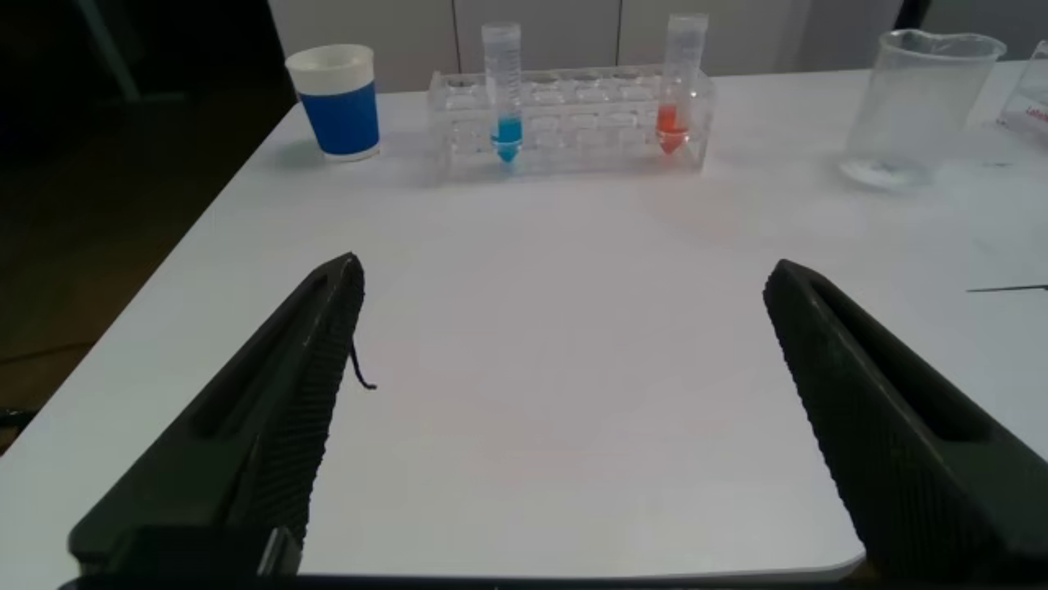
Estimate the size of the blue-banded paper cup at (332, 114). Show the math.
Actual size ≈ 10.1 cm
Edges: (328, 47), (336, 158)
Apparent size = √((336 - 328)² + (158 - 47)²) = 111 px
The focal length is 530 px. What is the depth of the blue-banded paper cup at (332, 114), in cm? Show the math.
Depth = focal length × actual size / apparent size = 530 × 10.1 / 111 = 48.2 cm
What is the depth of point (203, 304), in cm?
35.7
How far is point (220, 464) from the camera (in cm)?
6.6
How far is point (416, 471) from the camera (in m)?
0.253
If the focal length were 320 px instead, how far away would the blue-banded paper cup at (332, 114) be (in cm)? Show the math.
Depth = focal length × actual size / apparent size = 320 × 10.1 / 111 = 29.1 cm
